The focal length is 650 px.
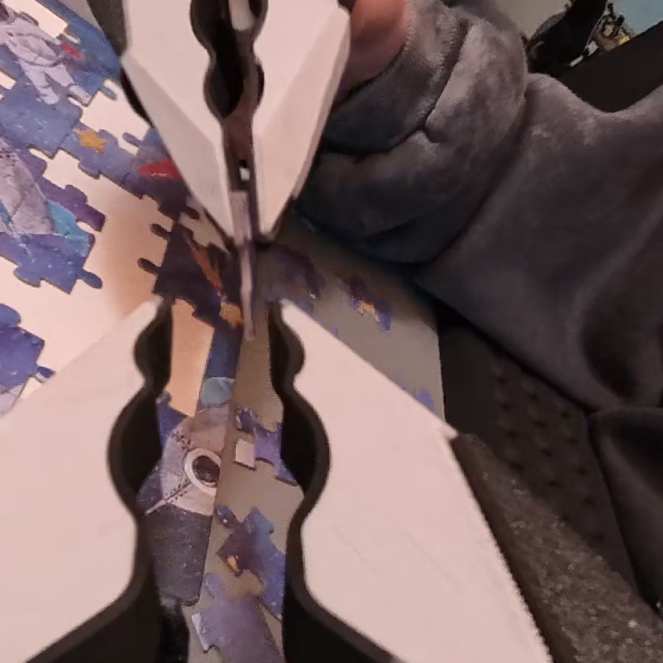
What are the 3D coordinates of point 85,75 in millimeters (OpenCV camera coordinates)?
(-131, -133, 330)

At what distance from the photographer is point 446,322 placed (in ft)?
1.410

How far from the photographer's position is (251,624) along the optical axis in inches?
8.01

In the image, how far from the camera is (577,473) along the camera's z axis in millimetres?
372

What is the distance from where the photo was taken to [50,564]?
69 mm

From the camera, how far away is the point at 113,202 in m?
0.284

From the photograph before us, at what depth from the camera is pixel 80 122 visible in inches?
11.92

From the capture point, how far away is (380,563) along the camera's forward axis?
7.6 cm

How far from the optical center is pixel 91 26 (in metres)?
0.364

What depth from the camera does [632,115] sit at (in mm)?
392
